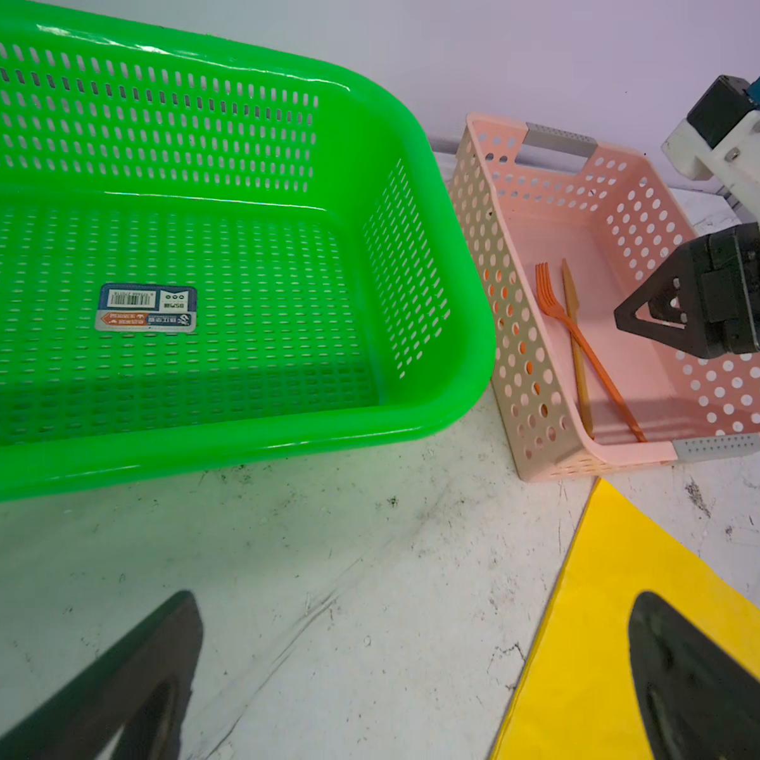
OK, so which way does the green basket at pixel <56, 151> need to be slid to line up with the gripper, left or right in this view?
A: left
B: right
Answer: B
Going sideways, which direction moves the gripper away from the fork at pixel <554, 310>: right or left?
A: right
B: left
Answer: B
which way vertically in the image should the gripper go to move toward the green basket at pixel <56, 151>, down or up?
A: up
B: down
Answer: A
